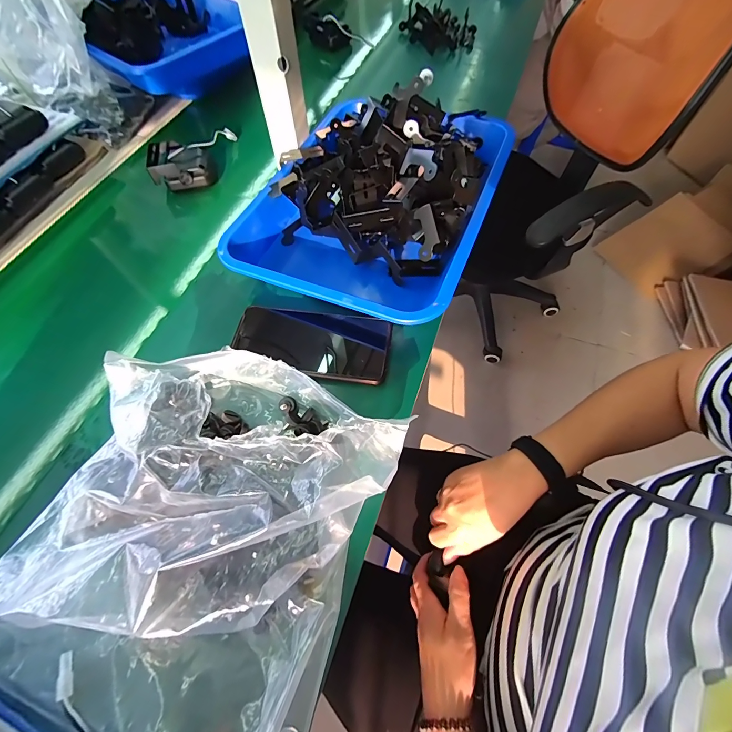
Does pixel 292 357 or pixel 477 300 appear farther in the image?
pixel 477 300

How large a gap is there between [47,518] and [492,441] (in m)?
1.020

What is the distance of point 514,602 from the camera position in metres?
0.369

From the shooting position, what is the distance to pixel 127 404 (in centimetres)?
25.8

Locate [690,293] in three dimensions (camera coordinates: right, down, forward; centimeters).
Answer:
(111.9, -25.1, 118.7)

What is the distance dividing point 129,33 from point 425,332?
71.0cm

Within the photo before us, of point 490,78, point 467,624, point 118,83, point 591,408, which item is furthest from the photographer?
point 490,78

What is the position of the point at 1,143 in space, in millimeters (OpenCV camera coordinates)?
(-467, -285, 441)

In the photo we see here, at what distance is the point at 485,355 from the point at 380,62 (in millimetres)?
846

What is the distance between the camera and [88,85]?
0.503 meters

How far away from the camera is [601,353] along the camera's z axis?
121.7 cm

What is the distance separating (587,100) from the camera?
824 mm

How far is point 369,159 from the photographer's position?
390 millimetres

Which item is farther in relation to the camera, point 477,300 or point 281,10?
point 477,300

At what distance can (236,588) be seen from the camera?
8.71 inches

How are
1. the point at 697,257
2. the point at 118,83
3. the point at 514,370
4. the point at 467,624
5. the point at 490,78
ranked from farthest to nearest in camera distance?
1. the point at 697,257
2. the point at 514,370
3. the point at 490,78
4. the point at 118,83
5. the point at 467,624

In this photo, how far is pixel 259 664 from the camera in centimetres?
23.9

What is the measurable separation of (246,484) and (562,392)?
115.6 centimetres

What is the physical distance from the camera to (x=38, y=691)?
0.228 m

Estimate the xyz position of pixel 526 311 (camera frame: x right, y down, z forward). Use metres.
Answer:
(0.591, -0.201, 1.271)

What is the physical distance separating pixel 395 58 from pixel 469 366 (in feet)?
2.782

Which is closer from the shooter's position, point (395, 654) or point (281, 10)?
point (281, 10)

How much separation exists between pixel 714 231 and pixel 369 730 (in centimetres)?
184.6
